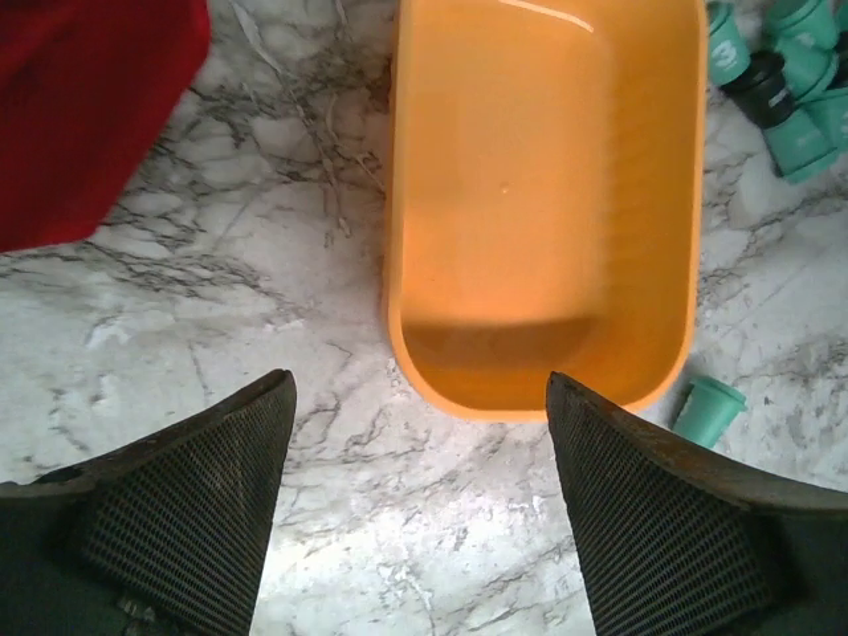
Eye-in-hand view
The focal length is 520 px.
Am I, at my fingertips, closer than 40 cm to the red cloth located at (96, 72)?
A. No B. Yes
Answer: B. Yes
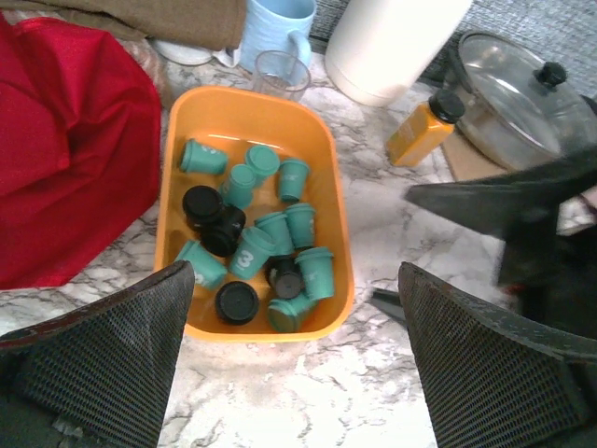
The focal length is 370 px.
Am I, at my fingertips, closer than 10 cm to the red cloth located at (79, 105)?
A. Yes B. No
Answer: B. No
